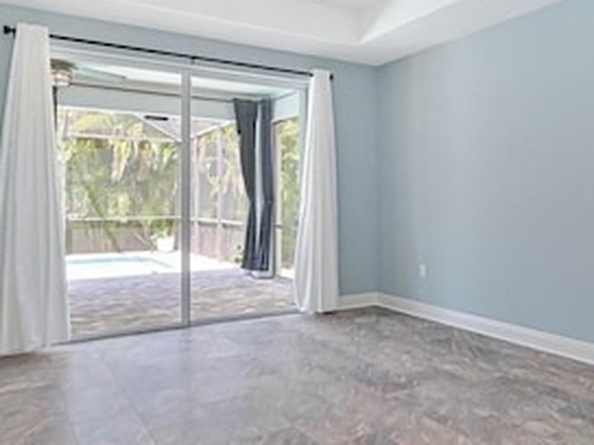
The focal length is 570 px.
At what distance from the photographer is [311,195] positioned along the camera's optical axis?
5627mm

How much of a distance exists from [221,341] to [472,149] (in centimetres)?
259

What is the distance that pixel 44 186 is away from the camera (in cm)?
465

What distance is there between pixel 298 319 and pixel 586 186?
114 inches

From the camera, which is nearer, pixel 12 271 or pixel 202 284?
pixel 12 271

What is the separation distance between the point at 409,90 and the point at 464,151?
1.07 m

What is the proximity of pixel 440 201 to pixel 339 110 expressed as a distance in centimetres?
150

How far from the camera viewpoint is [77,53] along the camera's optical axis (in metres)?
4.92

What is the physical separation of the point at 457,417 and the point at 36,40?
3980 mm

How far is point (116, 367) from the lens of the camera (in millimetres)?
4180

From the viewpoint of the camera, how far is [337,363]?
3965 mm

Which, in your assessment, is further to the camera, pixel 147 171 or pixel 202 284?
pixel 202 284

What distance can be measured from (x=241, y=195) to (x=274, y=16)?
2.87m

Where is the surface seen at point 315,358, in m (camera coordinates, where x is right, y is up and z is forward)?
(0.18, -0.97, 4.10)

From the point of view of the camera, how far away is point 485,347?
413 centimetres

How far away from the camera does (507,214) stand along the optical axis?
14.2 ft

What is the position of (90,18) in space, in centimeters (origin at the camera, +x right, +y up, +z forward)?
(-153, 160, 487)

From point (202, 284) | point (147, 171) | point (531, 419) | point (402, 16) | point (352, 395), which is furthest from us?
point (202, 284)

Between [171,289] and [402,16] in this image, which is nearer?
[402,16]

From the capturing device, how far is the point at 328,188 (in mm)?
5620

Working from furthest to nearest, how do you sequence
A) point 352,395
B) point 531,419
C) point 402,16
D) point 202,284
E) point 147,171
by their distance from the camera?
point 202,284 → point 147,171 → point 402,16 → point 352,395 → point 531,419

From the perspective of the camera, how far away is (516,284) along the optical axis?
167 inches

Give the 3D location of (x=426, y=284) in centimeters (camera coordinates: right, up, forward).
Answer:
(128, -60, 532)
